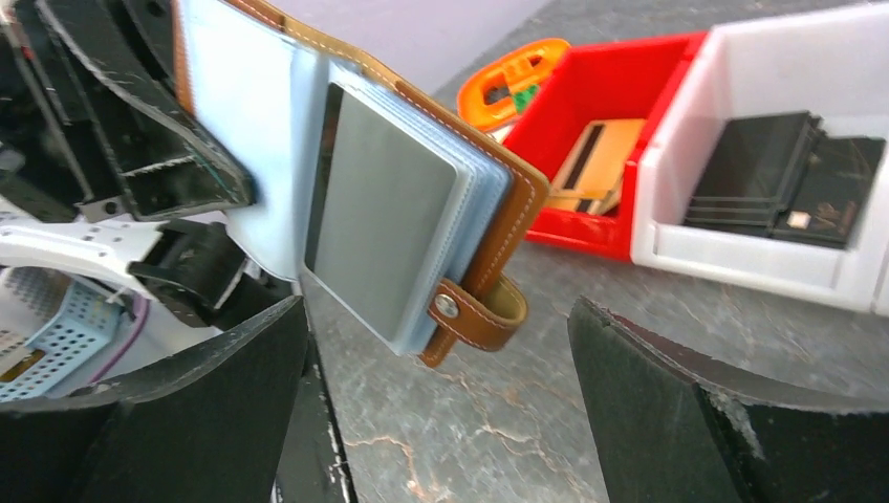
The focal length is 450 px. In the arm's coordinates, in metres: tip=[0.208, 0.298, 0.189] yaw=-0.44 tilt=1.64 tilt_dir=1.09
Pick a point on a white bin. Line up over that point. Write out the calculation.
White bin: at (788, 63)
Where the gripper would land: (450, 318)
Gap right in the image ≈ 0.206 m
Gap up in the image ≈ 0.217 m
Image right, in the arm's axes = (cos(yaw), sin(yaw)) = (cos(-0.44), sin(-0.44)) = (0.905, -0.426)
Image up, in the arm's axes = (-sin(yaw), cos(yaw)) = (0.426, 0.905)
Move = gap right × image right + gap up × image up = 0.206 × (0.905, -0.426) + 0.217 × (0.426, 0.905) = (0.279, 0.109) m
Target = tip + move = (0.208, 0.298) + (0.279, 0.109) = (0.487, 0.407) m
Length of the move = √(0.279² + 0.109²) = 0.300 m
Lined up already (within 0.02 m)? 0.300 ≥ 0.02, so no
